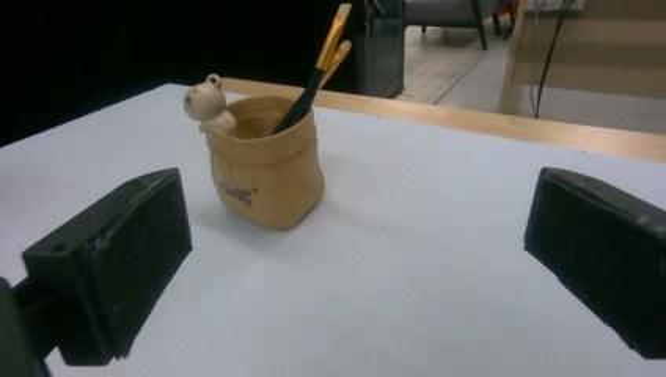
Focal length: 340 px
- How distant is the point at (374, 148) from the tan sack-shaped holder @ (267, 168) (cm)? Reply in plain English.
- approx 14.8 cm
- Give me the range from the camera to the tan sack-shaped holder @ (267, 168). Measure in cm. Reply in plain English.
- Roughly 22.1 cm.
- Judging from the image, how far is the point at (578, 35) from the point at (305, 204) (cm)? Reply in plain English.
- The distance is about 138.5 cm.
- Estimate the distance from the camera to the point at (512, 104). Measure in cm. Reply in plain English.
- The point at (512, 104) sits about 157.7 cm away.
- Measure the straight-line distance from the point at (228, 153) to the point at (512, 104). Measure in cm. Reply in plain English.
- About 167.0 cm, straight-line.
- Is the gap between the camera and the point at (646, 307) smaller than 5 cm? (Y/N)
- N
